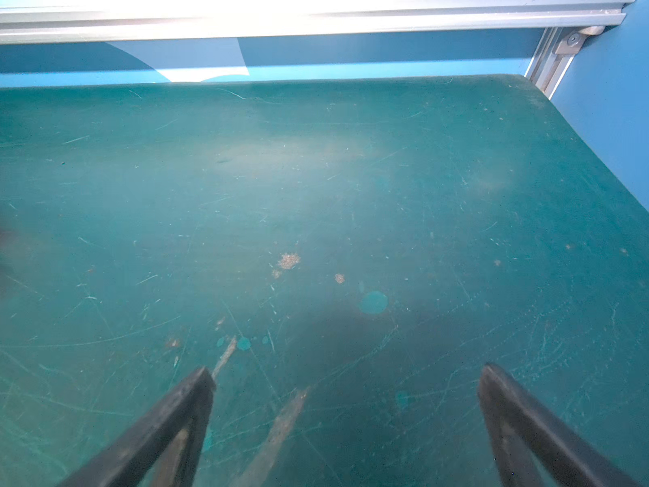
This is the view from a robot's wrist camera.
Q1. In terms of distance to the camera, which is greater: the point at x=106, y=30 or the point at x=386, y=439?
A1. the point at x=106, y=30

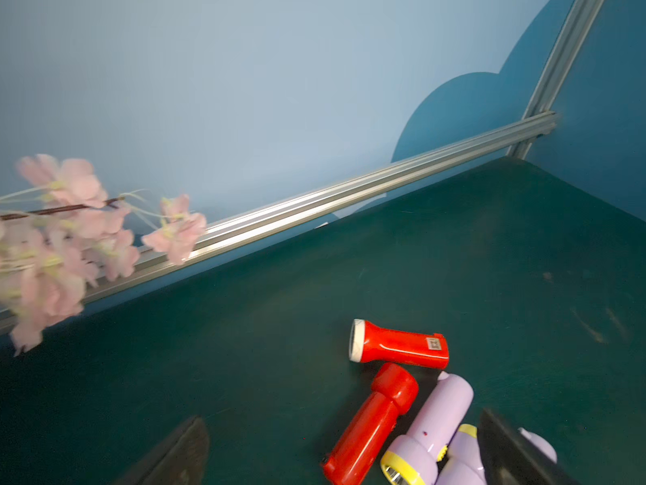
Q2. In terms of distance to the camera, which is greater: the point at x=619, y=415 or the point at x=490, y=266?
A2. the point at x=490, y=266

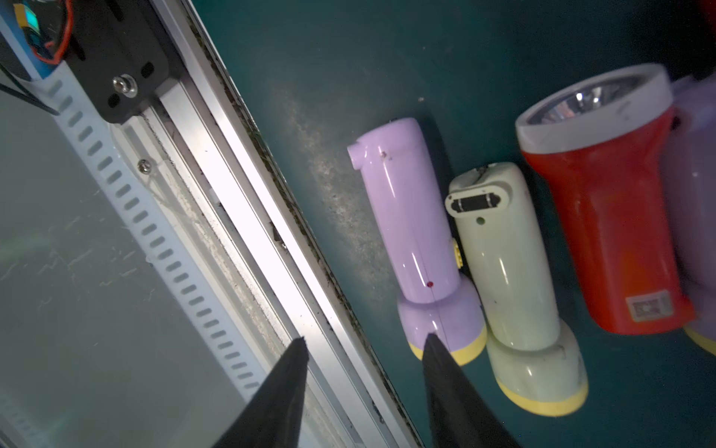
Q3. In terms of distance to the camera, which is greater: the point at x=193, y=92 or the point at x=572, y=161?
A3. the point at x=193, y=92

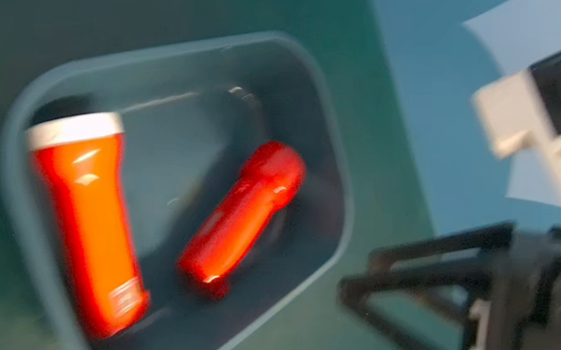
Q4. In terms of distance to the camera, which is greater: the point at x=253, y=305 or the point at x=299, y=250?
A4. the point at x=299, y=250

